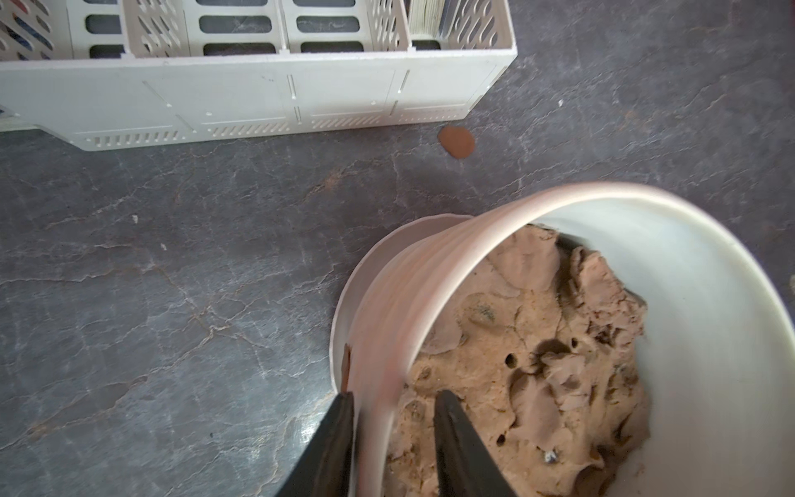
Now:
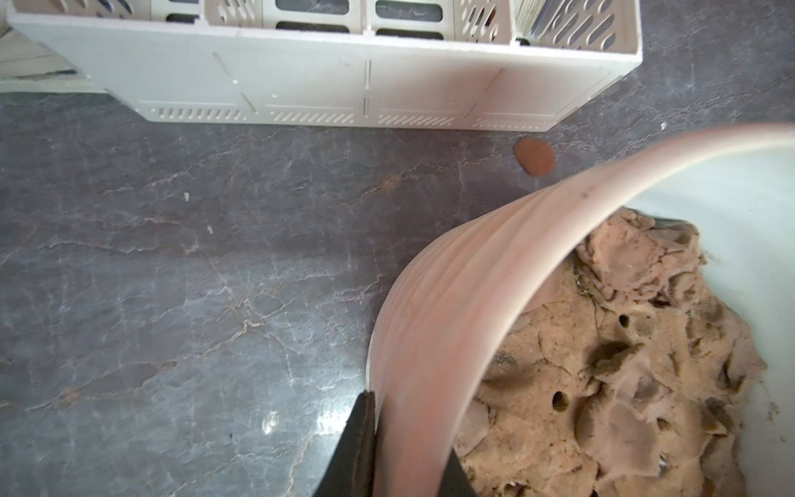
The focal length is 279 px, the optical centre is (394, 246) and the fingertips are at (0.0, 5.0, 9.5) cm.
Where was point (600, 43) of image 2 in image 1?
[488, 41]
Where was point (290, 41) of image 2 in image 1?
[214, 65]
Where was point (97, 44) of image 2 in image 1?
[25, 85]
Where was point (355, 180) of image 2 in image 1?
[299, 182]
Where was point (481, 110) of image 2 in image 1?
[402, 106]
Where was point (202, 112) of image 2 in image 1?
[140, 137]
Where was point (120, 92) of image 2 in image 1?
[52, 126]
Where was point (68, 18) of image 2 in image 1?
out of view
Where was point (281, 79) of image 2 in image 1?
[212, 99]
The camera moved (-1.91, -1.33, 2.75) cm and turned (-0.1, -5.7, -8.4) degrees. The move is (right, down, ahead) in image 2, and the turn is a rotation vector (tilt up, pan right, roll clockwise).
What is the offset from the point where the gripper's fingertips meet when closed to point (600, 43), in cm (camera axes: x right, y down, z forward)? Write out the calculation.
In image 1: (488, 41)
Lens distortion: small
Corrected for the turn = (488, 41) rotated by (0.1, 5.7, 8.4) degrees = (551, 50)
Shift in x = 551 - 600 = -49 px
Pixels from centre = 551 - 394 = 157 px
Depth = (focal length * move right - pixels from centre * move ahead) / shift = (279 * (-1.91) - 157 * 2.75) / (-49) = (-532.89 - 431.75) / (-49) = -964.64 / (-49) = 19.7 cm
Right of the camera ≈ 14.6 cm
Down from the camera ≈ -13.5 cm
Offset = (right, down, depth) - fingertips = (14.6, -13.5, 19.7) - (0.0, 5.0, 9.5) = (14.6, -18.5, 10.2) cm
If I closed now, would that point be between the fingertips? no
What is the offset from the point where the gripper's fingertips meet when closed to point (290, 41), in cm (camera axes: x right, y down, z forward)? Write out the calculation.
In image 1: (214, 65)
Lens distortion: small, but non-square pixels can throw off triangulation
Depth ≈ 14.0 cm
Right of the camera ≈ -5.2 cm
Down from the camera ≈ -9.7 cm
Offset = (right, down, depth) - fingertips = (-5.2, -9.7, 14.0) - (0.0, 5.0, 9.5) = (-5.2, -14.7, 4.5) cm
If I closed now, would that point be between the fingertips? no
